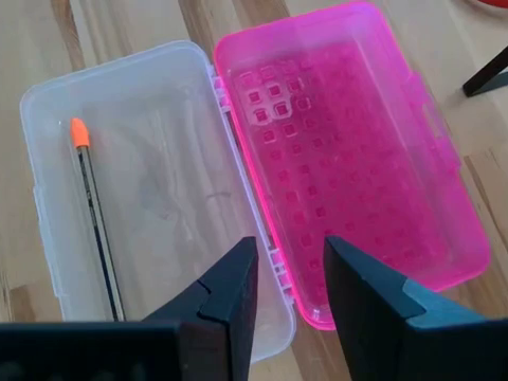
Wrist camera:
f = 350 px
Taking error as where the robot ended minus where it should be, in image x increasing rightward: if it should be at the pink lid at 362,159 but ended at the orange cap at 79,133, is the error negative or positive?
=> Negative.
To approach the pink lid at 362,159 from its side facing away from the gripper, should you come in from the left or right, in the camera's view?
=> Right.
